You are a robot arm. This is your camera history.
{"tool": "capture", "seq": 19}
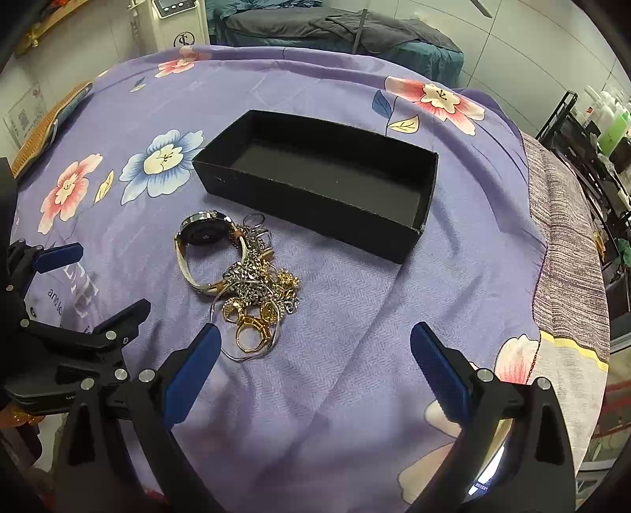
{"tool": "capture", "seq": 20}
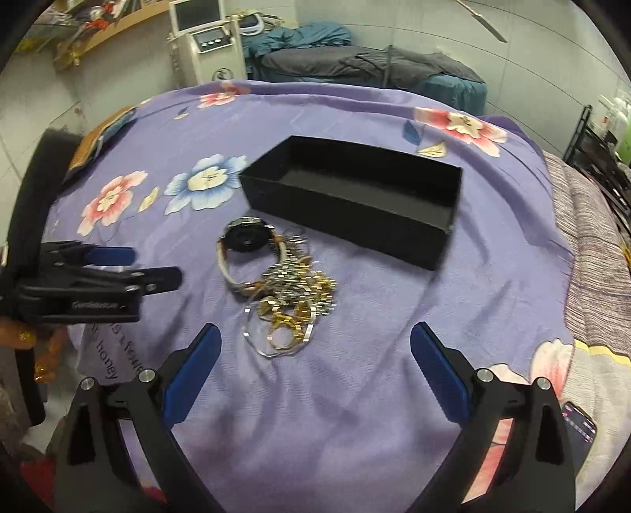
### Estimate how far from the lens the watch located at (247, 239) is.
About 0.199 m

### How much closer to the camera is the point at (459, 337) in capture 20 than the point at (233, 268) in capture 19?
0.033 m

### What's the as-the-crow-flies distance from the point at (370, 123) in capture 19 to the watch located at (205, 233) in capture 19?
About 0.233 m

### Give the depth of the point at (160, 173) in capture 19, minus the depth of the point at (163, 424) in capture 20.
0.194 m

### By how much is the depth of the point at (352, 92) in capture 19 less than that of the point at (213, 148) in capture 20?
0.058 m

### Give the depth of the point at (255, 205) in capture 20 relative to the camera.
About 0.241 m

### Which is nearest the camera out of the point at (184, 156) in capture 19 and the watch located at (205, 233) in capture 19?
The watch located at (205, 233) in capture 19

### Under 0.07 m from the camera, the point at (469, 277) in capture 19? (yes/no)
No

